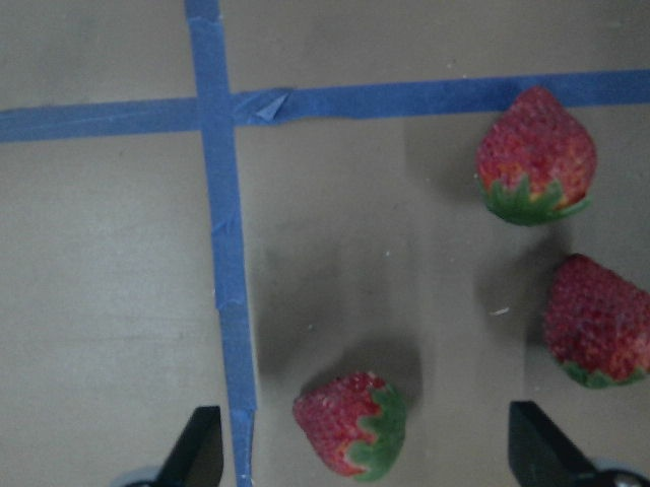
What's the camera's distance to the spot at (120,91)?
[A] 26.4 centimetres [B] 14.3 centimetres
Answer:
B
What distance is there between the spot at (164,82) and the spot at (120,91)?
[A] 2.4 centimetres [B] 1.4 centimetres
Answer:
B
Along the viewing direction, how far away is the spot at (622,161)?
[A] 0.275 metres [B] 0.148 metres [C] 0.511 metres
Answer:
B
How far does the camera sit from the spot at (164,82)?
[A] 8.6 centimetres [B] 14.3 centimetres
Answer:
B
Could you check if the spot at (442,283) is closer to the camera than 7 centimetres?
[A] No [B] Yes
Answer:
A
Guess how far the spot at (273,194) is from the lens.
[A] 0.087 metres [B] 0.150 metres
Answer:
B
